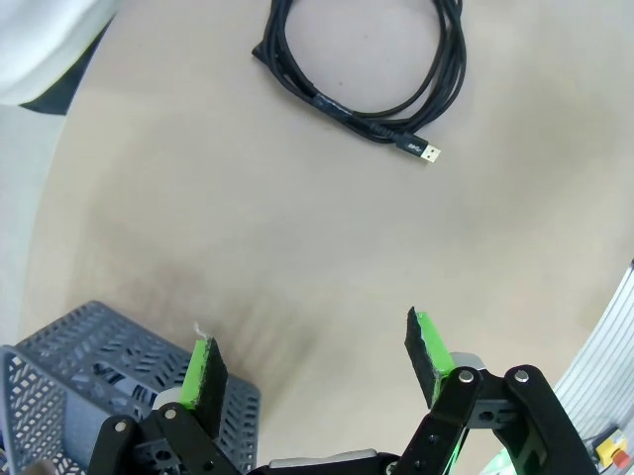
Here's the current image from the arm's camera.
Can you estimate how far the surface at 107,196 is from the surface at 499,73? A rough figure will do.
36 centimetres.
Can you estimate how far the surface at 394,340 is from the surface at 504,129? A rough figure will do.
21 centimetres.
Can you estimate how far the surface at 337,110 is from the surface at 457,303? A rough figure will do.
20 centimetres.
Can you tell me which is farther away, the surface at 504,129 or the surface at 394,340?
The surface at 394,340.
How far is the surface at 483,263 from where the picture was taken? A rough figure will do.
30 centimetres.
Give me the depth of the surface at 107,196. A rough figure will do.
28 centimetres.
For my depth test, please say which of the surface at 457,303 and the surface at 337,110 is the farther object.
The surface at 457,303.
i need the depth for the surface at 499,73
A rough figure will do.
26 centimetres.
